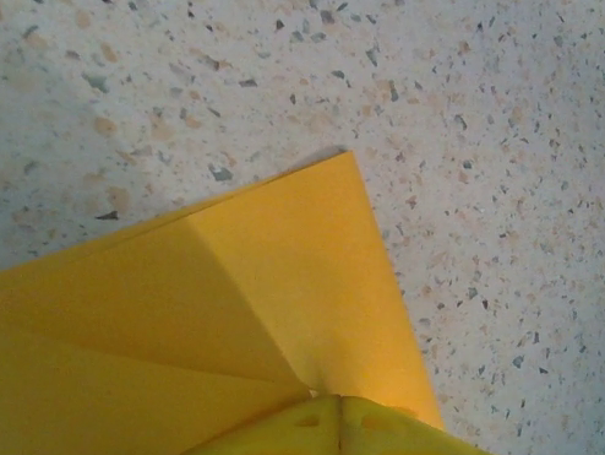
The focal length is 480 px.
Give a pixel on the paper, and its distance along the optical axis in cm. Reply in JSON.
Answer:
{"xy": [224, 312], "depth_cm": 8.1}

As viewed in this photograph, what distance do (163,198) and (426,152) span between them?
0.202 ft

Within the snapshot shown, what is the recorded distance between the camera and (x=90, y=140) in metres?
0.076

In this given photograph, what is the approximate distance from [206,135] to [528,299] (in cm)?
9.6

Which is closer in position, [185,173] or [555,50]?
[185,173]

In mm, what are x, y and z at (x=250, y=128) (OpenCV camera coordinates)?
(-9, -18, 89)

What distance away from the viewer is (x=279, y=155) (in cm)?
9.2

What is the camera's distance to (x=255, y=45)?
9.1 centimetres

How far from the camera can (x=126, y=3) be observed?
0.263 feet

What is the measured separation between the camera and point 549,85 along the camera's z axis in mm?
137

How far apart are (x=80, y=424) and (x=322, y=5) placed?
0.087 m

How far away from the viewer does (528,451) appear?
0.124 m

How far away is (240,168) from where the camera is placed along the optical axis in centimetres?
8.8

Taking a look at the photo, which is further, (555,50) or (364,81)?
(555,50)

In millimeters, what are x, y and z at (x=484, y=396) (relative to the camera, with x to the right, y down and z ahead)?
(46, 43, 117)

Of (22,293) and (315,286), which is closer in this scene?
(22,293)

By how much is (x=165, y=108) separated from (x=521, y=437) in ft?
0.392

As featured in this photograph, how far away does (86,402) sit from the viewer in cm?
7.1
